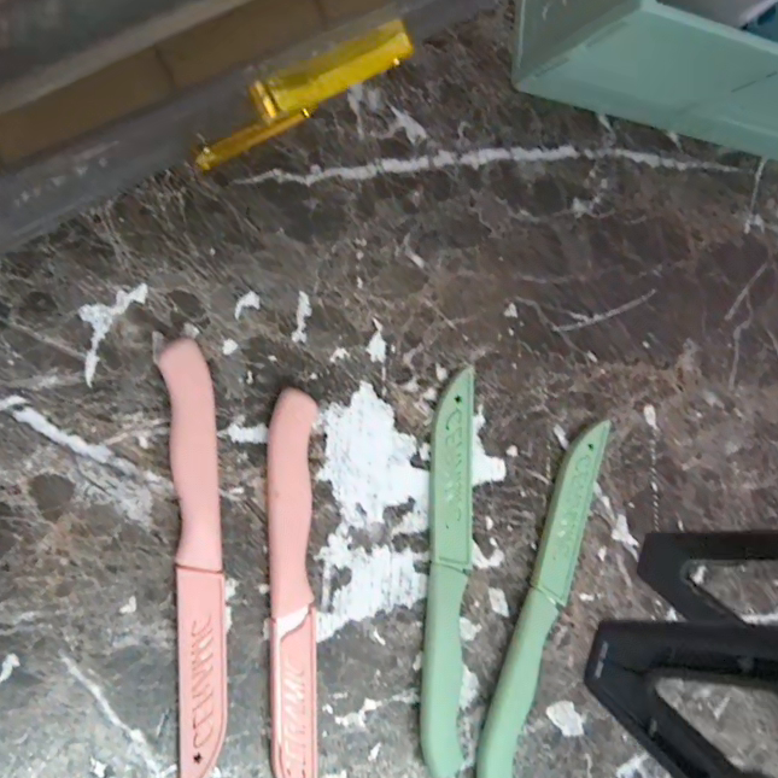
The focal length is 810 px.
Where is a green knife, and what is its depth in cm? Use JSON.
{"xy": [579, 472], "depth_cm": 39.1}
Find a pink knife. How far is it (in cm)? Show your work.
Position in the image: (202, 613)
Opposite edges: (184, 338), (206, 777)
Apparent size = sqrt((206 - 184)**2 + (777 - 338)**2) = 440 px
Physical size ~ 16.4 cm
Distance from the camera = focal length * physical size / apparent size = 810 * 16.4 / 440 = 30.2 cm
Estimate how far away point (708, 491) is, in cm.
42.7
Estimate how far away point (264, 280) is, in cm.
34.0
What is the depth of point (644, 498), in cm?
41.1
